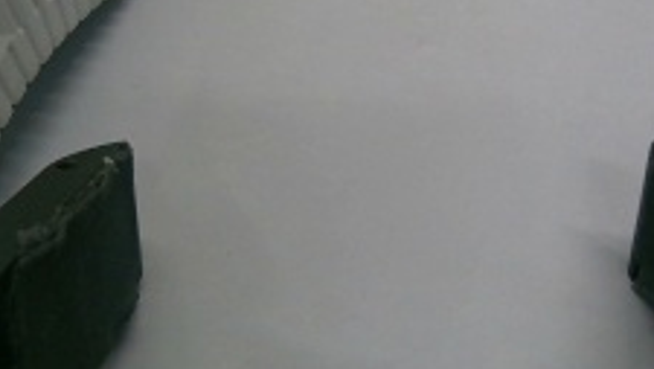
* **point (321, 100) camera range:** 13 centimeters
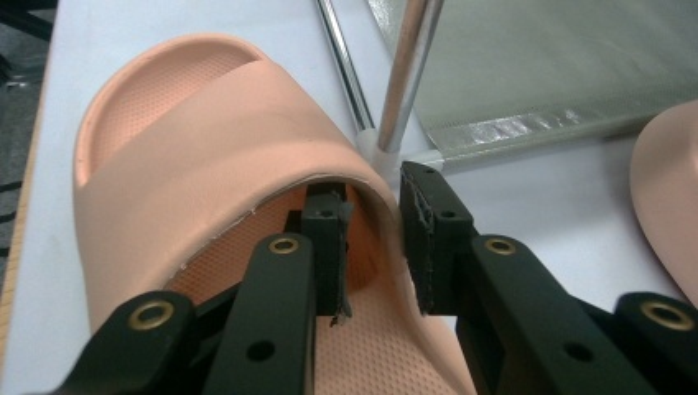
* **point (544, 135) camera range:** 18 centimeters
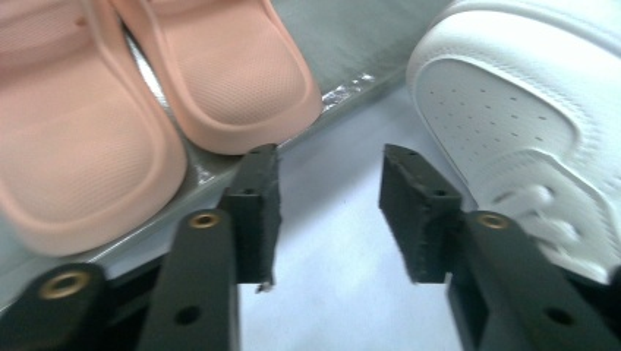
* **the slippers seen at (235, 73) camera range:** 19 centimeters
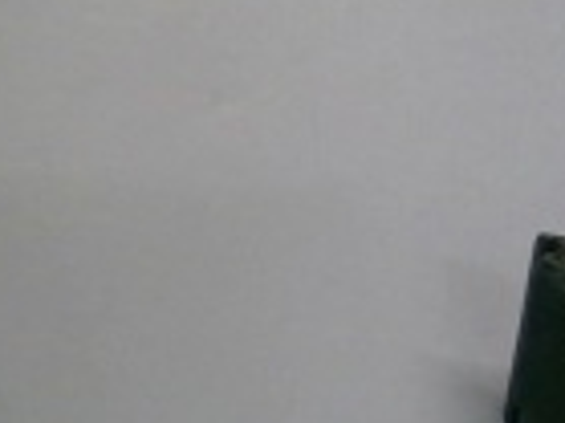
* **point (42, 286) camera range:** 11 centimeters
